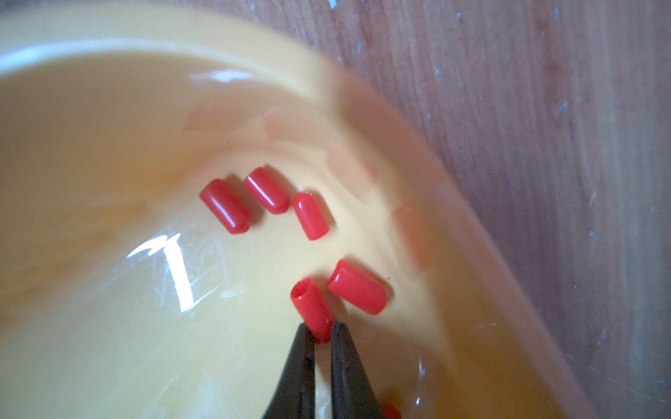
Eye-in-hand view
Estimate how far from the lens pixel (326,19) is. ~0.092 m
If I'm looking through this camera, how far away is pixel (602,322)? ~0.117 m
does pixel (468,119) sit further than 0.06 m away from the lens yes
